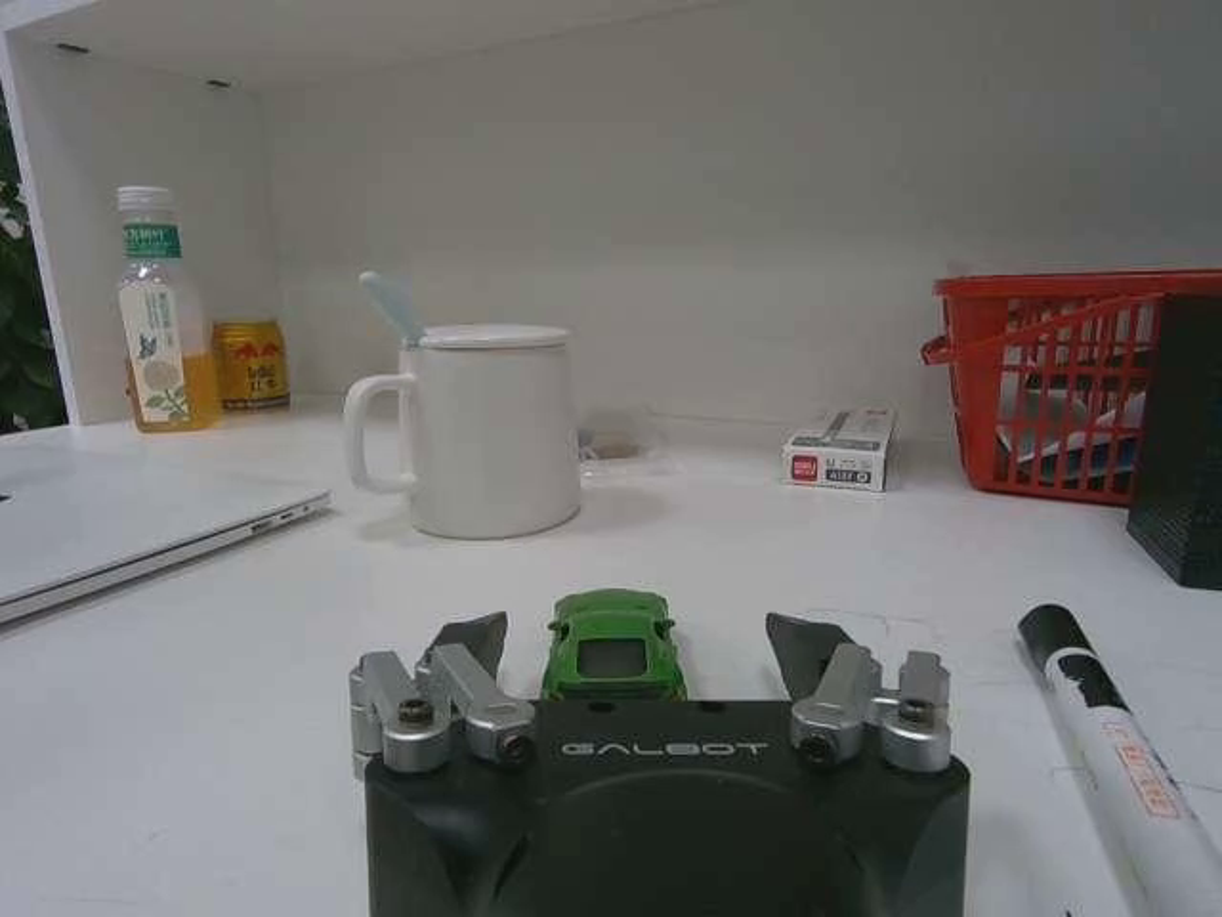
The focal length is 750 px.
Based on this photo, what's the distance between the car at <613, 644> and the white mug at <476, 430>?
6.5 inches
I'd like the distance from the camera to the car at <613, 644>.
8.1 inches
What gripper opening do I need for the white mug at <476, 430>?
4.2 inches
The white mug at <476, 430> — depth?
13.5 inches
